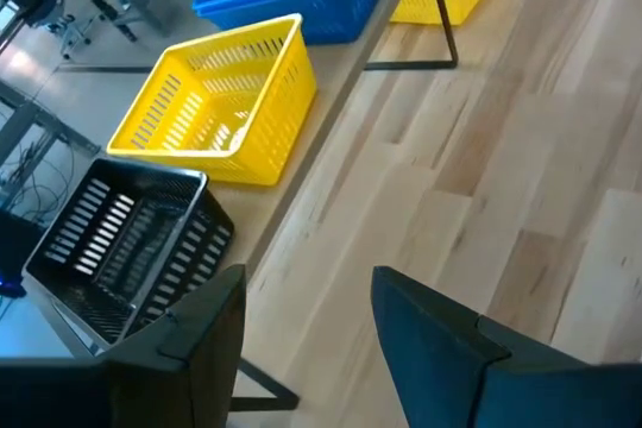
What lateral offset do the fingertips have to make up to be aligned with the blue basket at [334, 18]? Right: 2.9 centimetres
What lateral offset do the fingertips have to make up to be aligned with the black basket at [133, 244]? Left: 14.3 centimetres
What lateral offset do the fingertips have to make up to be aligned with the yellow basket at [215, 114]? Left: 7.6 centimetres
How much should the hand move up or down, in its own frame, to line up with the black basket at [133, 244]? Down: 8.5 centimetres
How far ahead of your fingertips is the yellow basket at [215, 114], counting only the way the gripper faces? 29.6 centimetres
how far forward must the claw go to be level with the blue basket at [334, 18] 22.6 centimetres
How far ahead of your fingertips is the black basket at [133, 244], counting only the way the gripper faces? 21.9 centimetres
